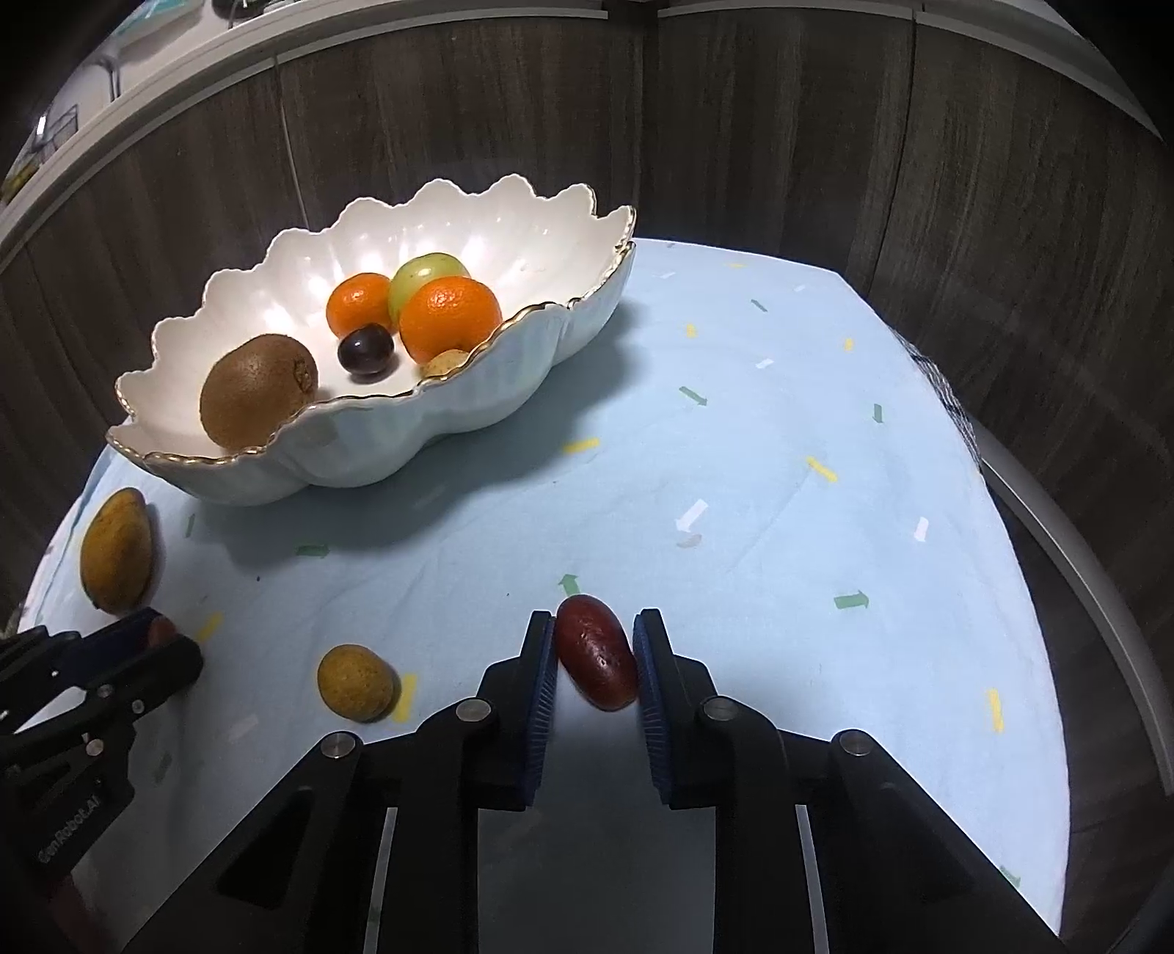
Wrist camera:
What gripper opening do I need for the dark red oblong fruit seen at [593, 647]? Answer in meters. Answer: 0.018m.
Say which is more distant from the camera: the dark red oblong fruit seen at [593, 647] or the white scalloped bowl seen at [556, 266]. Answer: The white scalloped bowl.
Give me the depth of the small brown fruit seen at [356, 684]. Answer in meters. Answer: 0.102m.
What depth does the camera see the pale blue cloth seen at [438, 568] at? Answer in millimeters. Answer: 143mm.
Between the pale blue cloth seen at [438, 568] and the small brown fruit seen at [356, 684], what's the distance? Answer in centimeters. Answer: 5.1cm.
